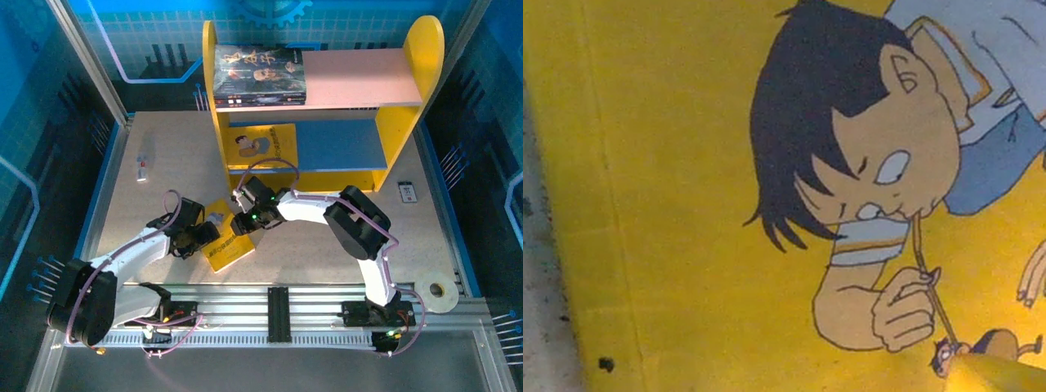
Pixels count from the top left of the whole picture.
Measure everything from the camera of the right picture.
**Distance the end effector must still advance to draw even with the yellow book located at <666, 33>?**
0.3in

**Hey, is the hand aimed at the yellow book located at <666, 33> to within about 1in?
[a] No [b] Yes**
[a]

